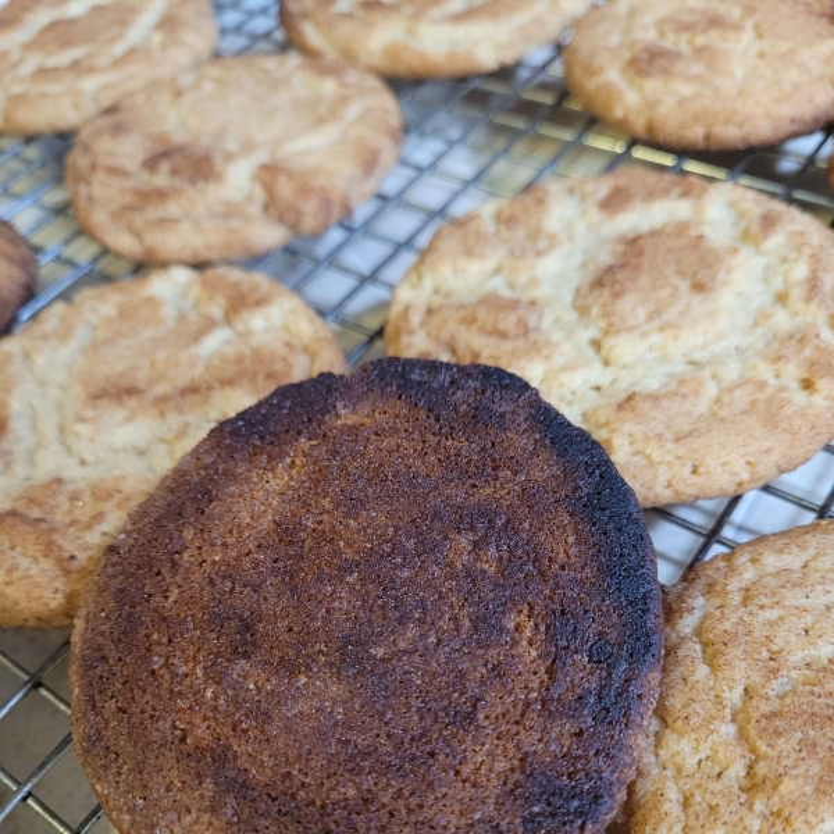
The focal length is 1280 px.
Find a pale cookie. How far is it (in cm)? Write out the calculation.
Location: (234, 159)
Endpoints: (72, 200), (398, 117)
Apparent span = √((398 − 72)² + (200 − 117)²) = 336 px
Physical span ≈ 8.3 cm
Distance from the camera = focal length × physical span ÷ apparent span = 1280 × 8.3 ÷ 336 = 31.6 cm
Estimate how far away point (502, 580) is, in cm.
22.4
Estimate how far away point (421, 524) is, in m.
0.23
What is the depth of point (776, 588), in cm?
23.2
